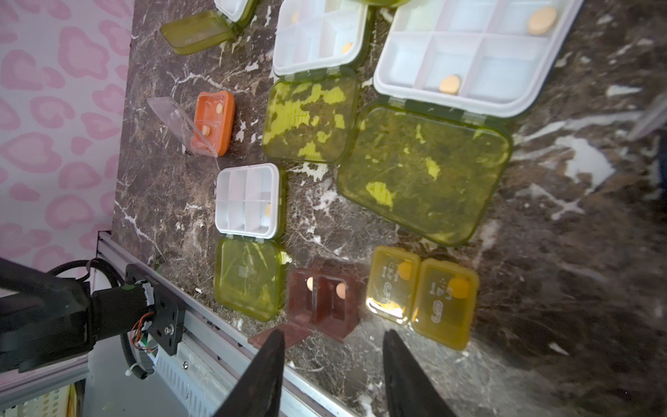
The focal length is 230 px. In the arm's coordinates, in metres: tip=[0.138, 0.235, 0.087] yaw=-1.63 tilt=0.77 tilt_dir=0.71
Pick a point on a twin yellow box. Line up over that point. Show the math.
Twin yellow box: pixel (419, 295)
Going straight down, the gripper lands at: (384, 303)
Error right in the image ≈ 0.021 m
Error up in the image ≈ 0.007 m
Image right, in the arm's axes = (cos(yaw), sin(yaw)) = (cos(-1.63), sin(-1.63)) = (-0.059, -0.998)
Image up, in the arm's axes = (-sin(yaw), cos(yaw)) = (0.998, -0.059)
Move = error right · image right + error up · image up = 0.021 · (-0.059, -0.998) + 0.007 · (0.998, -0.059) = (0.006, -0.021) m
Target = tip + move = (0.138, 0.235) + (0.006, -0.021) = (0.144, 0.214) m
Length of the move = √(0.006² + (-0.021)²) = 0.022 m
Already lined up (within 0.02 m)? 0.022 ≥ 0.02, so no
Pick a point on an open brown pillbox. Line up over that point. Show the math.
Open brown pillbox: pixel (321, 295)
Going straight down, the gripper lands at: (384, 303)
Error right in the image ≈ -0.052 m
Error up in the image ≈ -0.006 m, ignoring height (the point only appears above the landing spot because of the viewpoint)
Image right, in the arm's axes = (cos(yaw), sin(yaw)) = (cos(-1.63), sin(-1.63)) = (-0.059, -0.998)
Image up, in the arm's axes = (-sin(yaw), cos(yaw)) = (0.998, -0.059)
Move = error right · image right + error up · image up = -0.052 · (-0.059, -0.998) + (-0.006) · (0.998, -0.059) = (-0.003, 0.052) m
Target = tip + move = (0.138, 0.235) + (-0.003, 0.052) = (0.135, 0.287) m
Length of the move = √((-0.003)² + 0.052²) = 0.052 m
Already lined up (within 0.02 m)? 0.052 ≥ 0.02, so no
